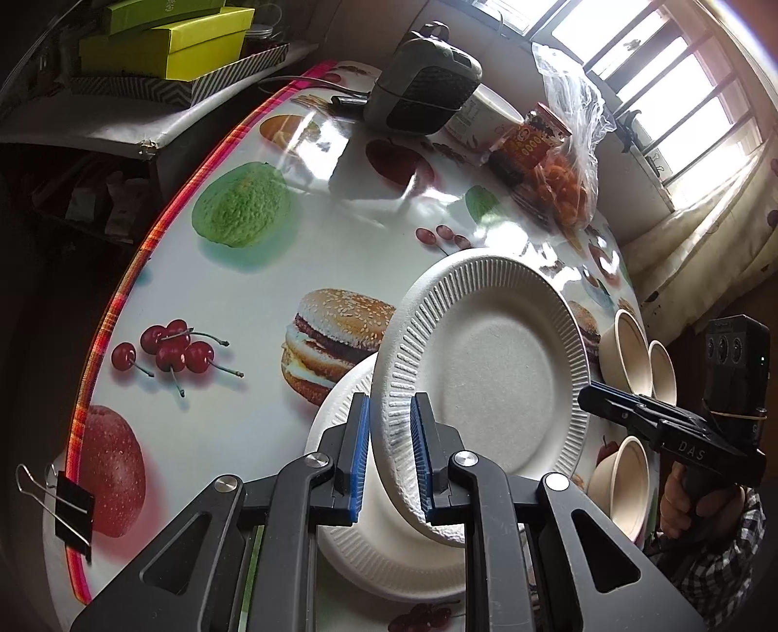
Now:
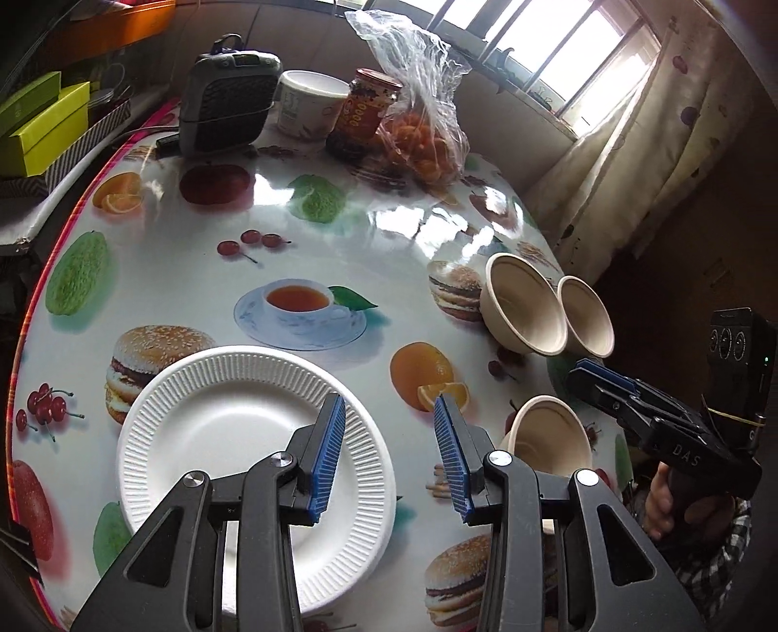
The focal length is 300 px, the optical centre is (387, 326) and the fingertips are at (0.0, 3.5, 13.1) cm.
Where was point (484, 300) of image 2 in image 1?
[606, 347]
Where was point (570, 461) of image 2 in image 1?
[632, 496]
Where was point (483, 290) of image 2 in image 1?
[604, 338]
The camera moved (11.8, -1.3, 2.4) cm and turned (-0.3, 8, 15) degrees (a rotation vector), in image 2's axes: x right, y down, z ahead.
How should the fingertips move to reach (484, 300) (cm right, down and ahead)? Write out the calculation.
Match in image 1: (606, 347)
Lens distortion: too large to triangulate
Depth ≈ 30.1 cm
Right of the camera ≈ 10.1 cm
Down from the camera ≈ -2.8 cm
From the fingertips = (right, down, depth) - fingertips = (10.1, -2.8, 30.1) - (0.0, 3.5, 13.1) = (10.1, -6.3, 17.0) cm
Is that point where the fingertips would close? no
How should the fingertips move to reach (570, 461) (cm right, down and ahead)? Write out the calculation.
Match in image 1: (632, 496)
Lens distortion: too large to triangulate
Depth ≈ 24.7 cm
Right of the camera ≈ 19.1 cm
Down from the camera ≈ 14.1 cm
From the fingertips = (right, down, depth) - fingertips = (19.1, 14.1, 24.7) - (0.0, 3.5, 13.1) = (19.1, 10.6, 11.6) cm
Is that point where the fingertips would close? no
